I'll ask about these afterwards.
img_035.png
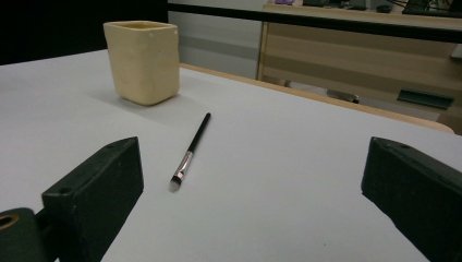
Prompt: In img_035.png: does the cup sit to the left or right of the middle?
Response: left

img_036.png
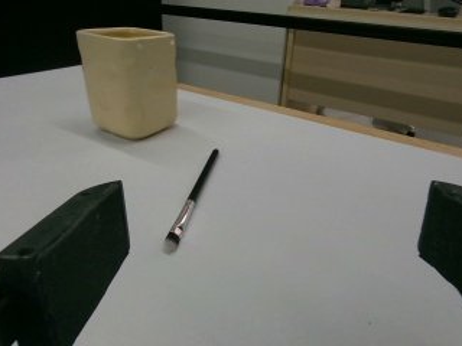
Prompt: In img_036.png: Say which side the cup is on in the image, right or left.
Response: left

